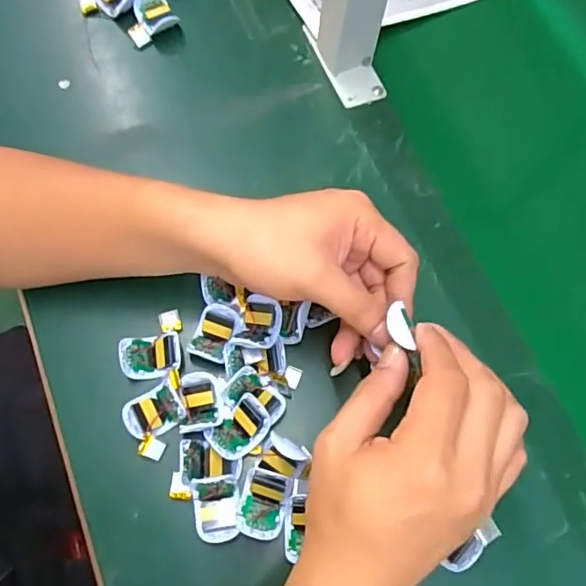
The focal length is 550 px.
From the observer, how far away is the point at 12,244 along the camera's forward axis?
35.6 centimetres

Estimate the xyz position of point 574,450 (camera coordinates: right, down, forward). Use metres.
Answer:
(0.189, 0.107, 0.376)

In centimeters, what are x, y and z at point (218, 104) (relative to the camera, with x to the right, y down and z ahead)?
(-6.9, -16.9, 50.0)

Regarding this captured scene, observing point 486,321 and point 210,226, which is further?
point 486,321

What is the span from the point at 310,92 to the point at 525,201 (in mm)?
392

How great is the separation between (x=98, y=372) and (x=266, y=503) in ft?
0.506

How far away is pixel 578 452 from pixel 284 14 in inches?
17.28

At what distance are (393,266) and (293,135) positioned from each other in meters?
0.200

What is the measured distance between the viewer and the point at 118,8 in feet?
1.641

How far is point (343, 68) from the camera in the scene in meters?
0.485

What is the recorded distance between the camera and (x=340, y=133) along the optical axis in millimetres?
465

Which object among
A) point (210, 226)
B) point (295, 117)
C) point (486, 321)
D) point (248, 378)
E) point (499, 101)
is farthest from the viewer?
point (499, 101)

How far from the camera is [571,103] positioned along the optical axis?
0.642 metres

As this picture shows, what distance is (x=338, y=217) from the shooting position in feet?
1.051

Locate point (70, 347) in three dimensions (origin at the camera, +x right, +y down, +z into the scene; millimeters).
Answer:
(-165, 41, 395)

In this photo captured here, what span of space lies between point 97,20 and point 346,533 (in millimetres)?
483

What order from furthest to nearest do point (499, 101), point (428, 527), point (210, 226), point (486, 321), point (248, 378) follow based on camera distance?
point (499, 101) > point (486, 321) > point (248, 378) > point (210, 226) > point (428, 527)

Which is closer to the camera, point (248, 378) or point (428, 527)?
point (428, 527)

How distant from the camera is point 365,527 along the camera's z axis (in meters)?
0.252

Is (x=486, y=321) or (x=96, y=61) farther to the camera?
(x=96, y=61)

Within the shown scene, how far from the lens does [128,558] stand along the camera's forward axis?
1.125ft

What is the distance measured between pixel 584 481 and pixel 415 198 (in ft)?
0.772

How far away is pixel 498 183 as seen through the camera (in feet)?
2.431
